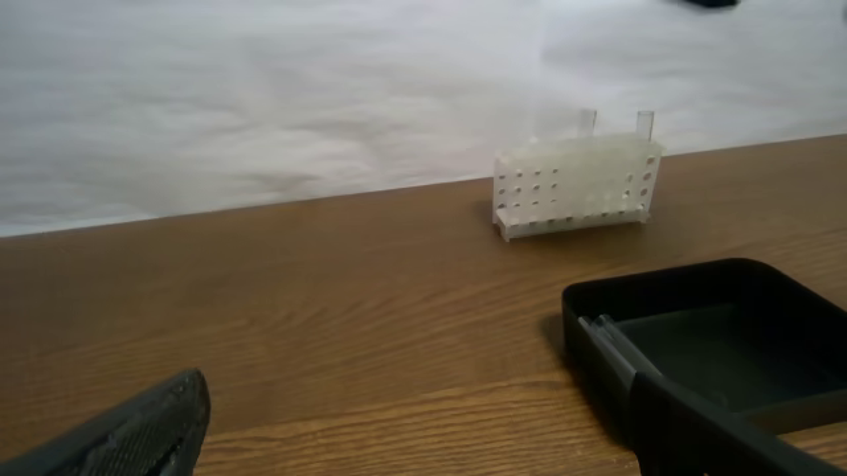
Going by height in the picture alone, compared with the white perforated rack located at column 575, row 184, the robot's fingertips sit lower.
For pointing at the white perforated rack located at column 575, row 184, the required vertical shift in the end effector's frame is down.
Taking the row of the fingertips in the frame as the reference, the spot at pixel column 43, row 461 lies below it.
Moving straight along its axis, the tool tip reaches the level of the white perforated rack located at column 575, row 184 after 38.6 cm.
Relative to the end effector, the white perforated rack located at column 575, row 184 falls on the right.
